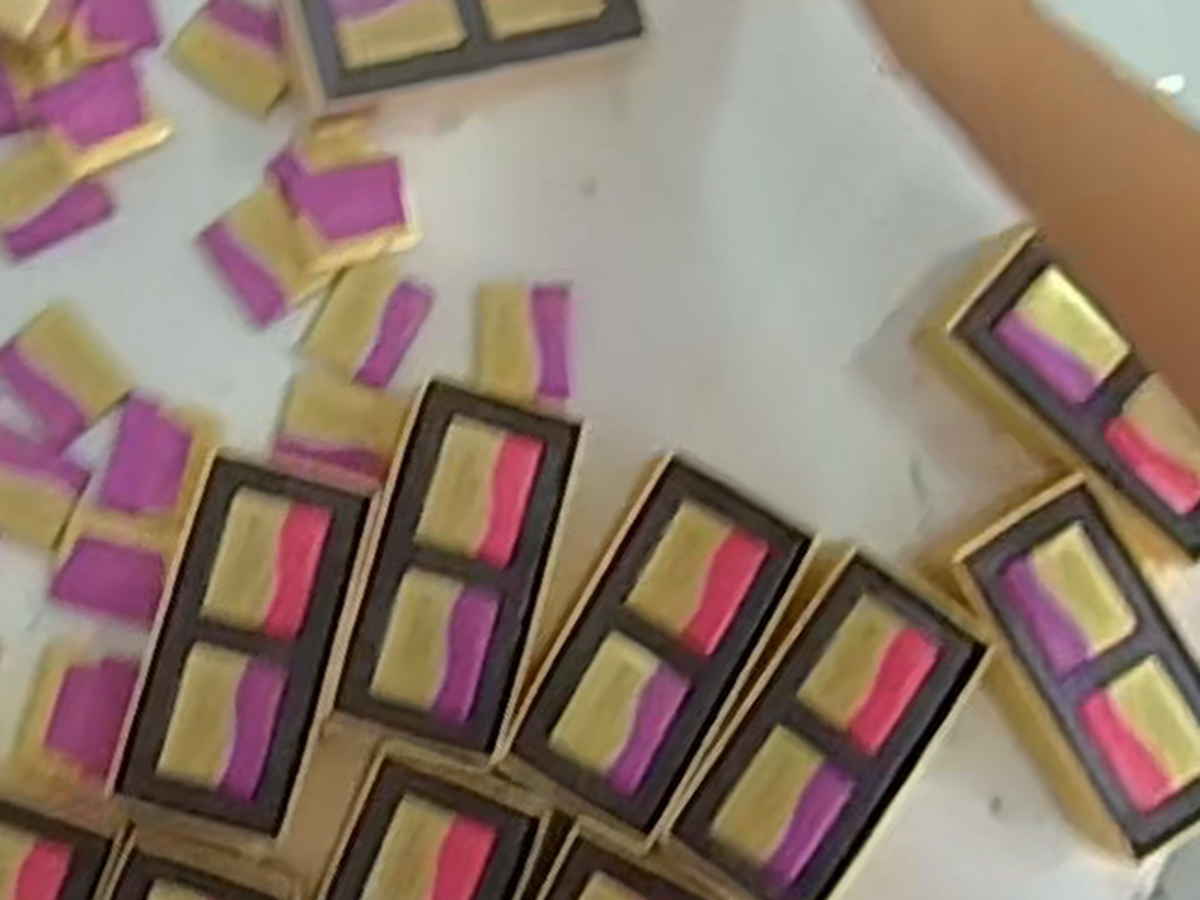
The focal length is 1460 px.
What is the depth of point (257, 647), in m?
0.45
